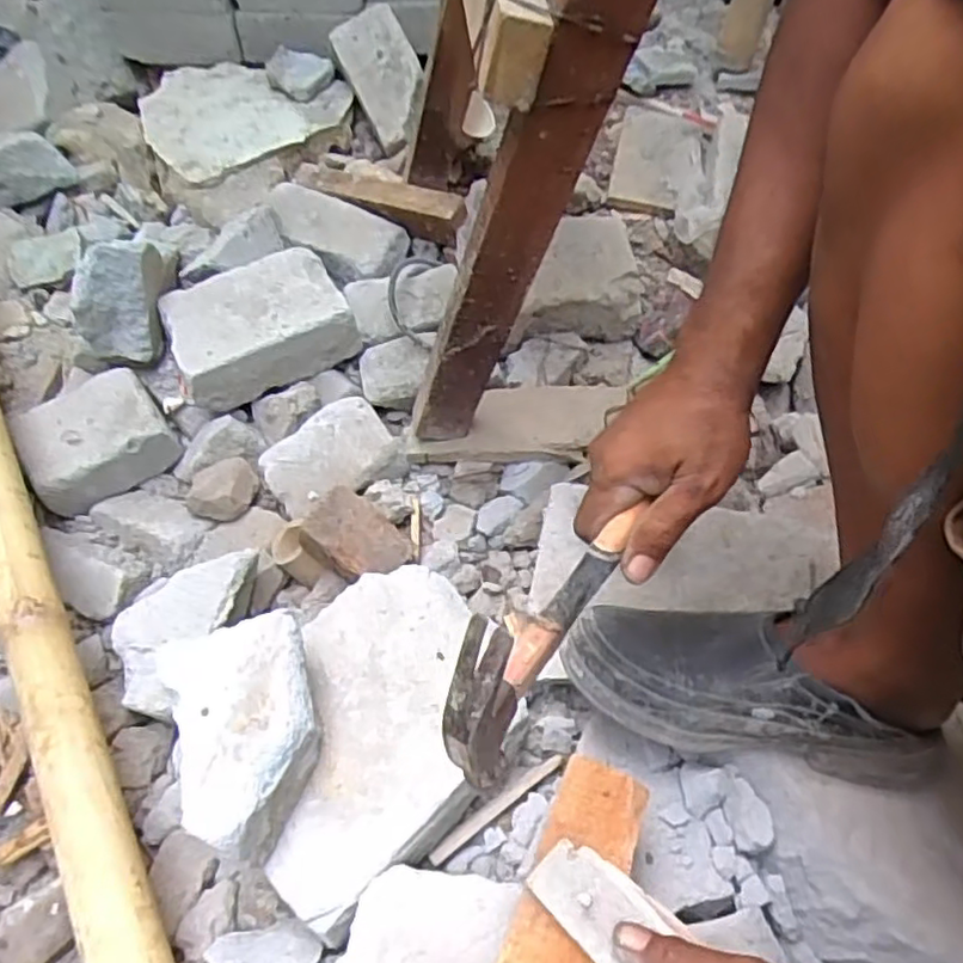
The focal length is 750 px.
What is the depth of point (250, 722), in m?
0.523
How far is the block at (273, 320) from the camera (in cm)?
87.7
